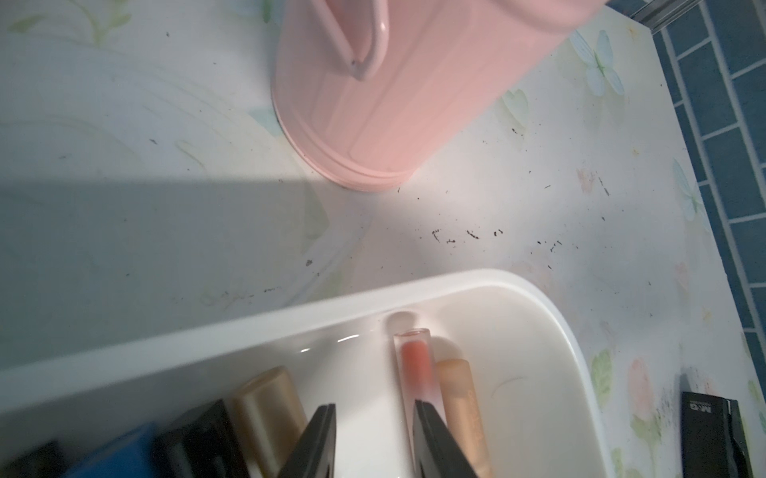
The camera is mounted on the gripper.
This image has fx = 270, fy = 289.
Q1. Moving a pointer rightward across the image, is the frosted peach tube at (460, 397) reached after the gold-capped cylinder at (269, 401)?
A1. Yes

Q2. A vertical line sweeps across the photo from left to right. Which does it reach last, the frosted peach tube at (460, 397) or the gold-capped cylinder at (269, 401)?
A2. The frosted peach tube

